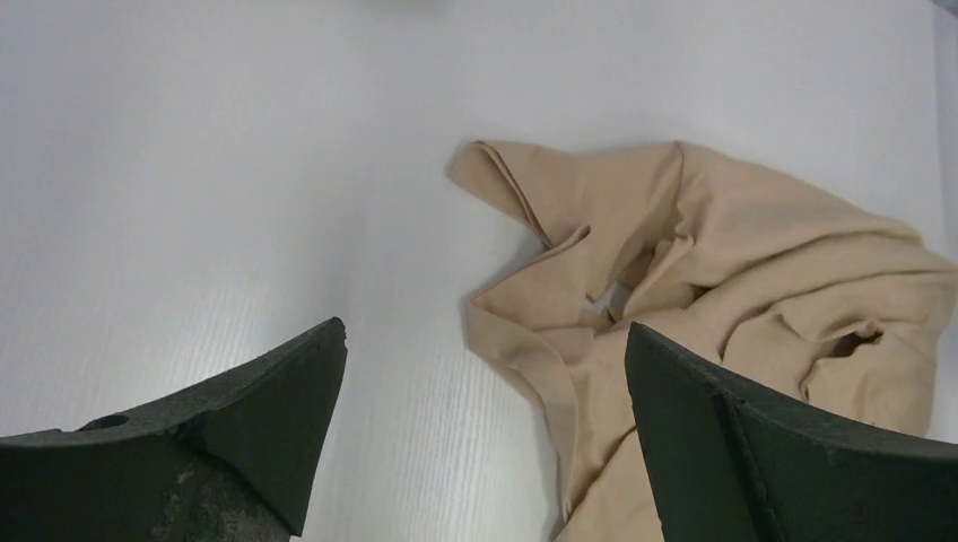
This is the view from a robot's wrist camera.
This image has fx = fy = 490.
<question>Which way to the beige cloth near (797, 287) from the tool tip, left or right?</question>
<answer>right</answer>
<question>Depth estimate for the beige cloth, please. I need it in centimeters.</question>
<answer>40.3 centimeters</answer>
